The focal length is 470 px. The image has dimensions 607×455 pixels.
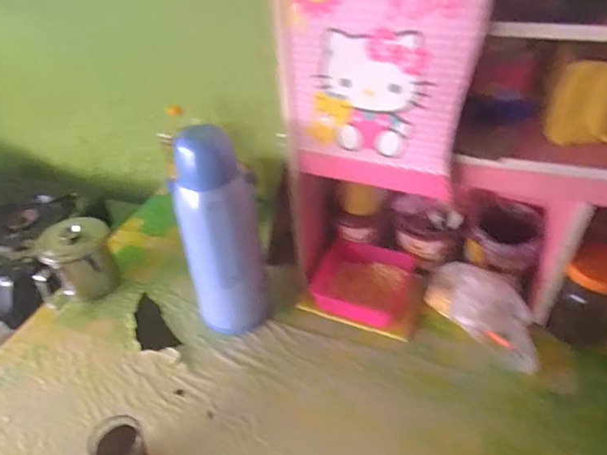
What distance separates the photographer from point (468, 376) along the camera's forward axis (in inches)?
30.57

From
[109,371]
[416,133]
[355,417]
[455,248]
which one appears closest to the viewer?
[416,133]

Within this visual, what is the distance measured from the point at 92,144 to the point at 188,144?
79.0 cm

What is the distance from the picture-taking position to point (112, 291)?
98.6 cm

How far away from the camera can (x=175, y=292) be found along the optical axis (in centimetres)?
95.8

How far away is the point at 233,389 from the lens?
0.793 meters

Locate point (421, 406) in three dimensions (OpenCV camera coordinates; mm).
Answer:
(185, 280, 749)

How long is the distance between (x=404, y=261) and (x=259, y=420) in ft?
1.304

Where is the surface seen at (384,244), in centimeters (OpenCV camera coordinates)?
(16.2, 3.5, 95.5)

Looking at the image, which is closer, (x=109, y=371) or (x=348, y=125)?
(x=348, y=125)

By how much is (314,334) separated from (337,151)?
13.56 inches

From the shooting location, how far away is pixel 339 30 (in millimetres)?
591

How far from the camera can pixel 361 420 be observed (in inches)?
29.30

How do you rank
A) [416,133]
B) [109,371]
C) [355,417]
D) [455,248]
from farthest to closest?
1. [455,248]
2. [109,371]
3. [355,417]
4. [416,133]

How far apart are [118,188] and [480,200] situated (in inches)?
40.82

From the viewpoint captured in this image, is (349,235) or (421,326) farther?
(349,235)

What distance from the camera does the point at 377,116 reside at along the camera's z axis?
2.143ft

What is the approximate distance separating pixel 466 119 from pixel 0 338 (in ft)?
3.068

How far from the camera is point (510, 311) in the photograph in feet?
2.585

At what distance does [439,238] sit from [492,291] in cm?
14.3

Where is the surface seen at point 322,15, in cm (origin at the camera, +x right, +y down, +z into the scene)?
(2.3, -26.3, 58.9)

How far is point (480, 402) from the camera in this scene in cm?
74.4

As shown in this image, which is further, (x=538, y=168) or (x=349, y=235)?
(x=349, y=235)
